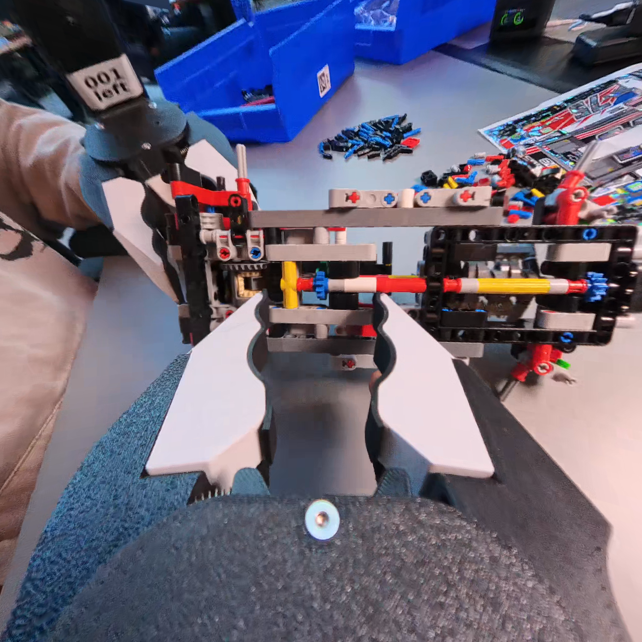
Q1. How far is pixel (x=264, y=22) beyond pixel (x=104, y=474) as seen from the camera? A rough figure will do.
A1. 48 cm.

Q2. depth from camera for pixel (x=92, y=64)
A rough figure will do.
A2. 18 cm.

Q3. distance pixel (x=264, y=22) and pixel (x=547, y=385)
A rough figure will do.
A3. 75 cm.

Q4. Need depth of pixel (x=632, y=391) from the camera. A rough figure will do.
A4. 15 cm.

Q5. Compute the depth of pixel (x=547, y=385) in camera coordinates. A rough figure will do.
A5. 16 cm.

